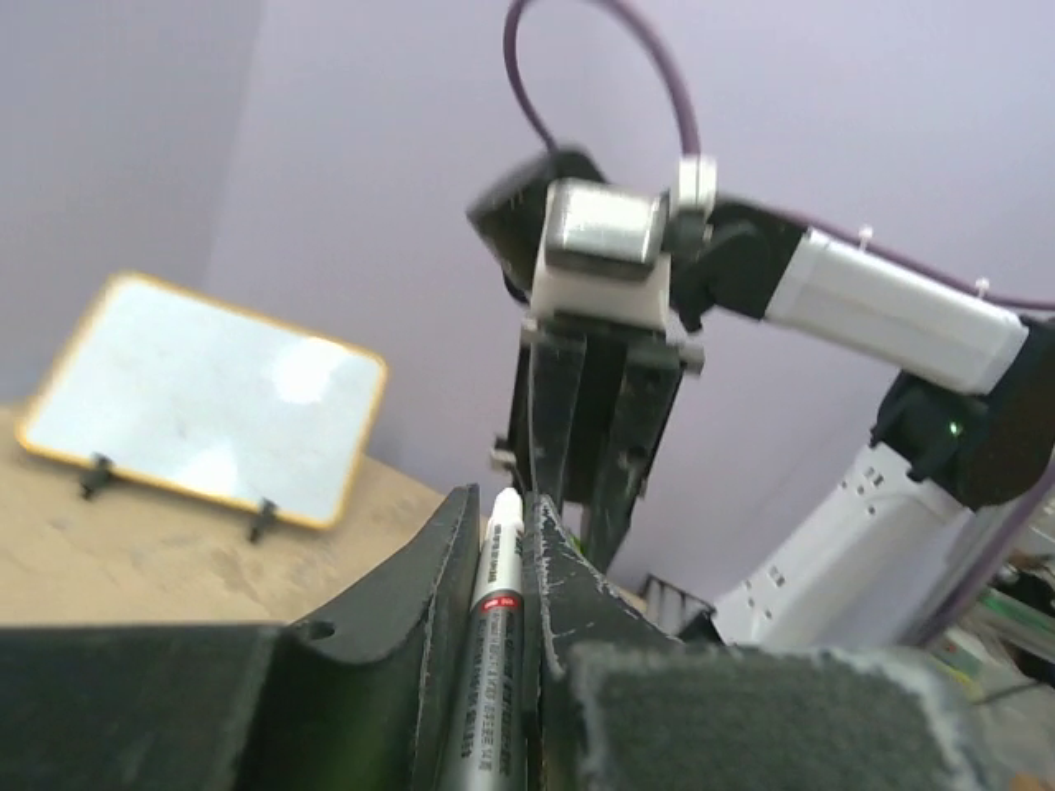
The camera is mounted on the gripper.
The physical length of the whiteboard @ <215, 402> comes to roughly 12.0 inches.
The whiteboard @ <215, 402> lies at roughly 25.9 inches from the camera.
